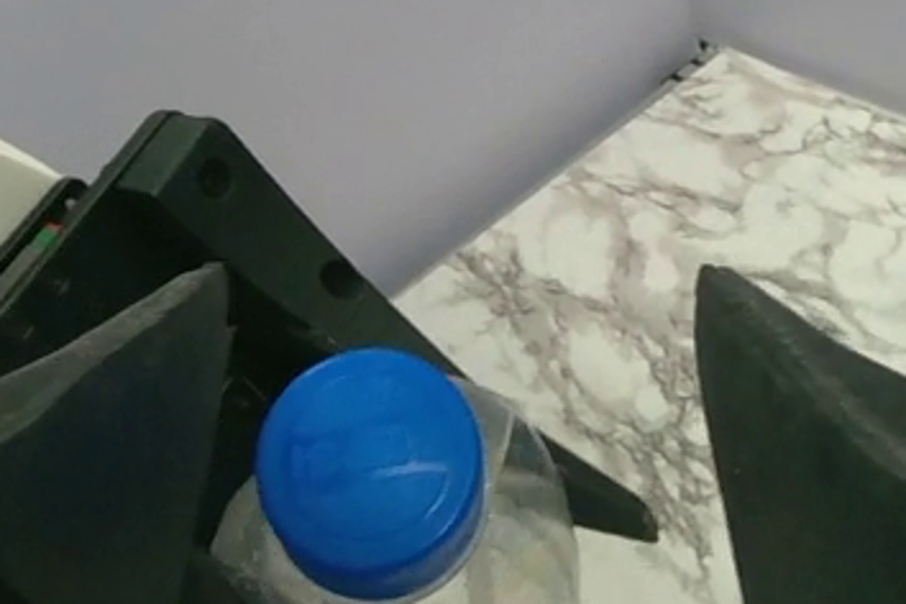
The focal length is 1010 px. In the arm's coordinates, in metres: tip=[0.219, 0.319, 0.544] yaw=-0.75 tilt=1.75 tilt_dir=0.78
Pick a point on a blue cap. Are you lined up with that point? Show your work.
Blue cap: pixel (372, 438)
Where the gripper would land if it went straight down: (538, 485)
Offset right in the image ~ -0.008 m
Offset up in the image ~ -0.028 m, after correcting for the viewing angle (in raw pixels, the point is above the landing spot)
Image right, in the arm's axes = (cos(yaw), sin(yaw)) = (cos(-0.75), sin(-0.75)) = (0.732, -0.682)
Image up, in the arm's axes = (-sin(yaw), cos(yaw)) = (0.682, 0.732)
Move = offset right * image right + offset up * image up = -0.008 * (0.732, -0.682) + (-0.028) * (0.682, 0.732) = (-0.025, -0.015) m
New position = tip + move = (0.219, 0.319) + (-0.025, -0.015) = (0.194, 0.304) m
Distance to move = sqrt((-0.025)**2 + (-0.015)**2) = 0.029 m
Lined up (within 0.02 m)? 0.029 >= 0.02, so no
